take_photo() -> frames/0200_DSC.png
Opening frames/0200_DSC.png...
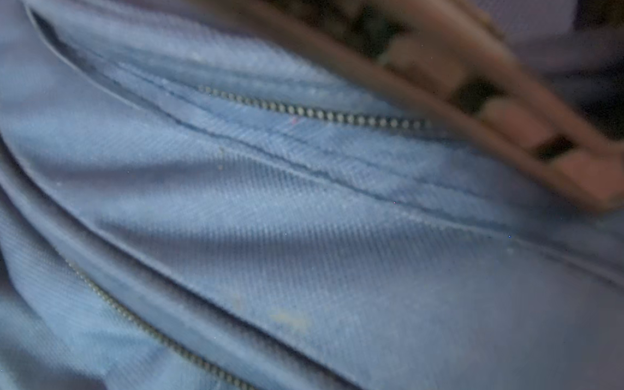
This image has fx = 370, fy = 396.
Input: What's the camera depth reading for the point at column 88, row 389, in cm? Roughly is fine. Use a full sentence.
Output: The point at column 88, row 389 appears at a camera distance of 10 centimeters.
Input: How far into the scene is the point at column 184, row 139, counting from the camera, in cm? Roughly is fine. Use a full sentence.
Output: The distance between the lens and the point at column 184, row 139 is 8 centimeters.
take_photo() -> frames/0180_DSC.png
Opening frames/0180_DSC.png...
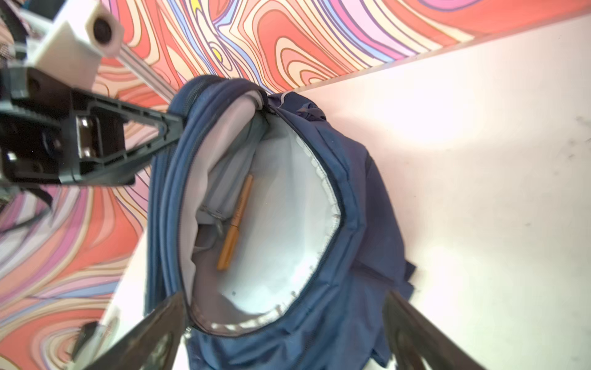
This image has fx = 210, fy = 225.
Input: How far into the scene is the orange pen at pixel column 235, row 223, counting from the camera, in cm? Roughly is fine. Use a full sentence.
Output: The orange pen at pixel column 235, row 223 is at a depth of 31 centimeters.
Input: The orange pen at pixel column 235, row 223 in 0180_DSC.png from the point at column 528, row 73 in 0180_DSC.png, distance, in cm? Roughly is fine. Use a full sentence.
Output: Taking depth into account, the orange pen at pixel column 235, row 223 in 0180_DSC.png and the point at column 528, row 73 in 0180_DSC.png are 43 centimeters apart.
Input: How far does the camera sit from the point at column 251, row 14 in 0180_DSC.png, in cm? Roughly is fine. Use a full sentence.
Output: The depth of the point at column 251, row 14 in 0180_DSC.png is 42 centimeters.
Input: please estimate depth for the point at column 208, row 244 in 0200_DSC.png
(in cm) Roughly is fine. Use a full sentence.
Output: From the lens, the point at column 208, row 244 in 0200_DSC.png is about 8 centimeters away.
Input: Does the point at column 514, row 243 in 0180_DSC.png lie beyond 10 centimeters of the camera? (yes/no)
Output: Yes.
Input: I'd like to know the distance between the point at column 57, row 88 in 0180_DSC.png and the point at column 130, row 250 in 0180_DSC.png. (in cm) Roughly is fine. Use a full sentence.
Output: The estimated distance from the point at column 130, row 250 in 0180_DSC.png to the point at column 57, row 88 in 0180_DSC.png is 63 centimeters.
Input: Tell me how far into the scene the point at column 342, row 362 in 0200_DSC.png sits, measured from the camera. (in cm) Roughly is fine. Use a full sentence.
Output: The distance between the camera and the point at column 342, row 362 in 0200_DSC.png comes out to 8 centimeters.
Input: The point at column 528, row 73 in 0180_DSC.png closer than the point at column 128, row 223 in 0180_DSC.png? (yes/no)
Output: Yes.
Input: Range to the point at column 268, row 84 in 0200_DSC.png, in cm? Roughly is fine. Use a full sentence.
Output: Measured from the camera, the point at column 268, row 84 in 0200_DSC.png is 7 centimeters away.
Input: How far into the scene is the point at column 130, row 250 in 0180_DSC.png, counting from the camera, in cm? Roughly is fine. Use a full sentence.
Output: The distance between the camera and the point at column 130, row 250 in 0180_DSC.png comes out to 63 centimeters.
